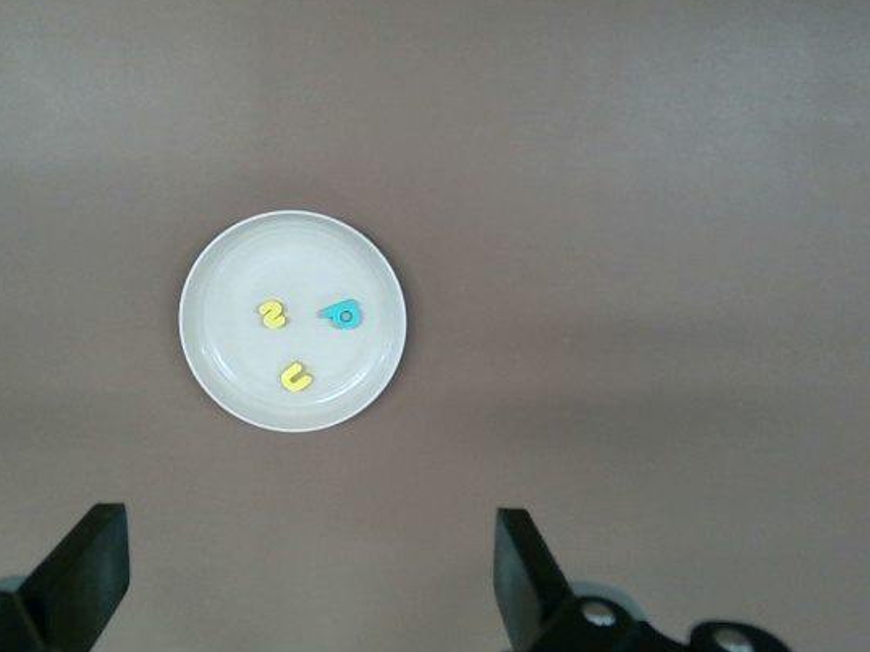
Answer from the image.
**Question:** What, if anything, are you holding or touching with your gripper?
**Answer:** Nothing

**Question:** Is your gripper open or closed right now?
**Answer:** My gripper is open, with its fingers spread wide apart.

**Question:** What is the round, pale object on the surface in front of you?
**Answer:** It is a plate.

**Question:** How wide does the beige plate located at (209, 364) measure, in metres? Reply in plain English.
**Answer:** To fit around the beige plate located at (209, 364), the fingers should spread 0.201 m.

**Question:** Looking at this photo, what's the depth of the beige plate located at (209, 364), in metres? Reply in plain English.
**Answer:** The z-distance from the camera to the beige plate located at (209, 364) is 0.564 m.

